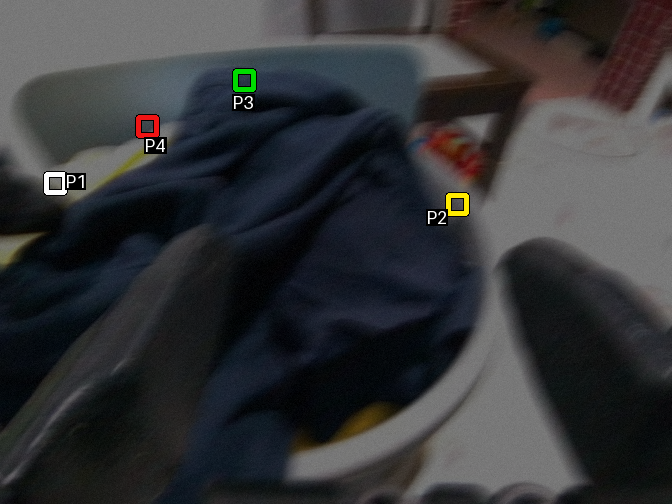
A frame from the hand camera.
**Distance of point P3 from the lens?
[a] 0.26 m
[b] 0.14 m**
a

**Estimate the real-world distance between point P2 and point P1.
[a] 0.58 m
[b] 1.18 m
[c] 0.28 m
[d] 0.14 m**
c

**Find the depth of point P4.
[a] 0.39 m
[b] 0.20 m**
a

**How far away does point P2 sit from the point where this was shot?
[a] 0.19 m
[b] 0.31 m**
b

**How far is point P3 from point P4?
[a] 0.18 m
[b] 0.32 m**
a

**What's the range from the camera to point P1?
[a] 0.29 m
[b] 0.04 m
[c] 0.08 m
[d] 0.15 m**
a

